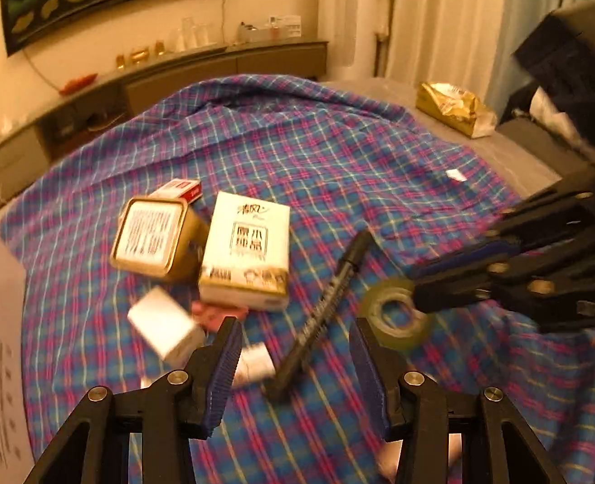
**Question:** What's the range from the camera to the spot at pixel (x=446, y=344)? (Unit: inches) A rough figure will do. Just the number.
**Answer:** 6

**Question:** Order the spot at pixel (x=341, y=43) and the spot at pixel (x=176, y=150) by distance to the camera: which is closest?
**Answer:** spot at pixel (x=176, y=150)

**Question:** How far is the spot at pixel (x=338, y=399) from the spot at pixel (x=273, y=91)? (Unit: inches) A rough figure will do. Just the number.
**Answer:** 15

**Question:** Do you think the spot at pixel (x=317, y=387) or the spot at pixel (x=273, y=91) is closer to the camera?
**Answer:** spot at pixel (x=317, y=387)

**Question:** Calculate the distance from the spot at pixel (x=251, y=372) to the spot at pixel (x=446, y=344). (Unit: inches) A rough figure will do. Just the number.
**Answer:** 5

